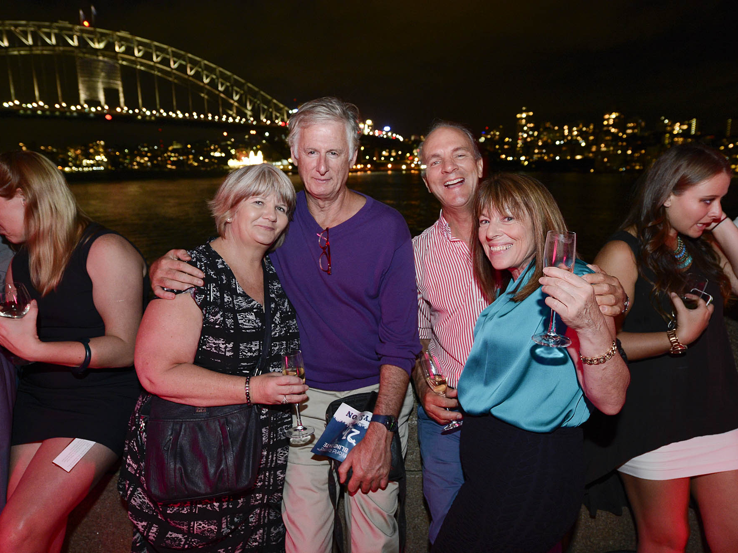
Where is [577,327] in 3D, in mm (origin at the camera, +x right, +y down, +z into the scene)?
(591, 144, 1354)

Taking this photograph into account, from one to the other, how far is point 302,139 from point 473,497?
1628 millimetres

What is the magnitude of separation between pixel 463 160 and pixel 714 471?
1684 mm

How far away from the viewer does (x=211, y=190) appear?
2076 inches

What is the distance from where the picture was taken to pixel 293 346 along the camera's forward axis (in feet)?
6.67

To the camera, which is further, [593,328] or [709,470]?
[709,470]

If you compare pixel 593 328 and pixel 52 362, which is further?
pixel 52 362

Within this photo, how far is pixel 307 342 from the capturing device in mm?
2206

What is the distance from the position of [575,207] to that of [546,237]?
38.6m

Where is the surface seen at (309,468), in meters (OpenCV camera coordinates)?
(-0.26, 0.83, 2.08)

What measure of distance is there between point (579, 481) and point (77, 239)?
2.27 metres

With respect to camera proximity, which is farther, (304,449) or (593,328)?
(304,449)

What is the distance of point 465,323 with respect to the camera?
221 cm

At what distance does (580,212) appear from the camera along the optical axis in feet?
111

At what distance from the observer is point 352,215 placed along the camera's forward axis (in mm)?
2249

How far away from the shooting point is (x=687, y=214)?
6.62 ft

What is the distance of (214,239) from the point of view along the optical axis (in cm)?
209

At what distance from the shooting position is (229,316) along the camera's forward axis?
1864 millimetres

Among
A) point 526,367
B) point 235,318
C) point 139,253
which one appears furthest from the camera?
point 139,253

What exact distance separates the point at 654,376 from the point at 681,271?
450mm

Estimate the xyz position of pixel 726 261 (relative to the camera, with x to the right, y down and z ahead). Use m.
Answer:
(1.64, -0.07, 2.19)

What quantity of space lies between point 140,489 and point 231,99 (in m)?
73.2

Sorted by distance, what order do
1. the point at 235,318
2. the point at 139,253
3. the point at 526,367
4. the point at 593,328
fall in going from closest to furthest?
the point at 593,328 → the point at 526,367 → the point at 235,318 → the point at 139,253
